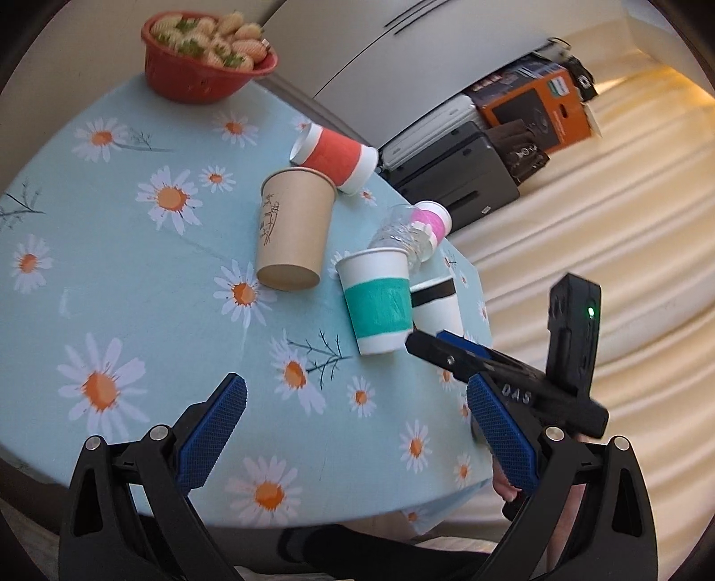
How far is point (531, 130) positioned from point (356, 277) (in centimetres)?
124.5

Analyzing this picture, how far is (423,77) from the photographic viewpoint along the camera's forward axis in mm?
1059

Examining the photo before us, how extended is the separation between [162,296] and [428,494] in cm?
34.1

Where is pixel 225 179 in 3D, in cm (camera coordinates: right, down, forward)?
(-12.7, -11.3, 22.4)

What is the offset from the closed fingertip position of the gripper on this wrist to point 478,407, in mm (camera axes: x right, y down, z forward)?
(48, 9, -33)

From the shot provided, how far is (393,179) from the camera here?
132.8cm

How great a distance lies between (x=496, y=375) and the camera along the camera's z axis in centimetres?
14.8

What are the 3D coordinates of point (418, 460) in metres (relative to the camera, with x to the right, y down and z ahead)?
(0.069, 0.186, 0.275)

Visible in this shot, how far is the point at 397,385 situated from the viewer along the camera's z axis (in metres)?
0.298

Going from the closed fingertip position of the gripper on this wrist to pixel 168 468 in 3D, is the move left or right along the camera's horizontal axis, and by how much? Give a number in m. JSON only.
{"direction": "left", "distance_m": 0.051}

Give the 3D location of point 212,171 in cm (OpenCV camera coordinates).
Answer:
(-13.9, -12.1, 21.5)

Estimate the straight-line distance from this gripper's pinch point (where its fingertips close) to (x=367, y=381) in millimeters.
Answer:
145

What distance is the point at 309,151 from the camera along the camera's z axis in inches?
10.93

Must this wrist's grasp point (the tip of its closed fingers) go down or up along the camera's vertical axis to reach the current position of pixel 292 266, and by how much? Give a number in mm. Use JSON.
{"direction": "up", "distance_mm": 58}

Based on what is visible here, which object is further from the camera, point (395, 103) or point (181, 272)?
point (395, 103)

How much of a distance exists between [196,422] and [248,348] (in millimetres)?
123

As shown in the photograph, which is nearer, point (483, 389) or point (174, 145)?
point (483, 389)

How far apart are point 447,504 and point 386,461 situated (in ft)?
1.189

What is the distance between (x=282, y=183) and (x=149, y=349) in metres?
0.159

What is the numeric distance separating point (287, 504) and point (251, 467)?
0.137 ft

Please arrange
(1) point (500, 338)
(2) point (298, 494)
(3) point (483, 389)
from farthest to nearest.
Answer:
(1) point (500, 338), (2) point (298, 494), (3) point (483, 389)

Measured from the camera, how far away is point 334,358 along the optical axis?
0.248m

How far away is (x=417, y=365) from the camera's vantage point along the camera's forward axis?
1.108 ft

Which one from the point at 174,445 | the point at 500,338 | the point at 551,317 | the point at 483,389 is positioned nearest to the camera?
the point at 174,445

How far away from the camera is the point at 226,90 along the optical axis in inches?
8.53

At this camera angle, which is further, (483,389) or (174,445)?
(483,389)

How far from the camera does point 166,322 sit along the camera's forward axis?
0.151 m
